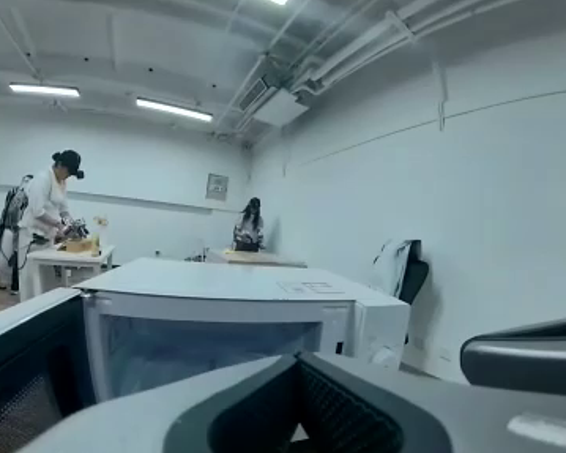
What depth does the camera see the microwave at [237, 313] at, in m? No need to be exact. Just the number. 0.3
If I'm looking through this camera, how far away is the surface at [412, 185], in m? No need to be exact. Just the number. 1.8
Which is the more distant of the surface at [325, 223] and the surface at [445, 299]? surface at [325, 223]
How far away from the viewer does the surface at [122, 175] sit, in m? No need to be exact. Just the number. 4.0
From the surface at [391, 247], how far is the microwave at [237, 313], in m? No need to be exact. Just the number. 1.7
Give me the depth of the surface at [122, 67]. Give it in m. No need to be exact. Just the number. 3.0
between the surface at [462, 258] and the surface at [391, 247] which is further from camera surface at [391, 247]
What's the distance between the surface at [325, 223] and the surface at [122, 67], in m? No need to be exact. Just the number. 3.9
